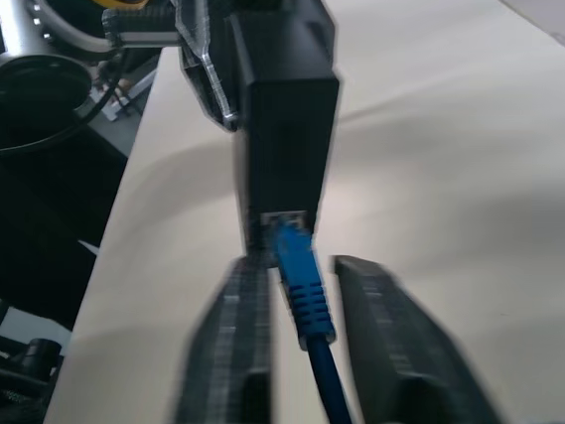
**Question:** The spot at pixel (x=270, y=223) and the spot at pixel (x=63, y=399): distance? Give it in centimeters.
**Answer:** 21.2

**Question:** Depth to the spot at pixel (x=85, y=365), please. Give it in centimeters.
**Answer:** 24.1

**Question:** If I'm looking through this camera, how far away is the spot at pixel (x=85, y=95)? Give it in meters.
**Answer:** 0.286

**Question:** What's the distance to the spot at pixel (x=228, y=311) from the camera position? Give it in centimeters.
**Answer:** 7.1

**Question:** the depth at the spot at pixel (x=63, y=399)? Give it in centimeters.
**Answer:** 23.0

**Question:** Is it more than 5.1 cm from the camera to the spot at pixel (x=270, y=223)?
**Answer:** yes

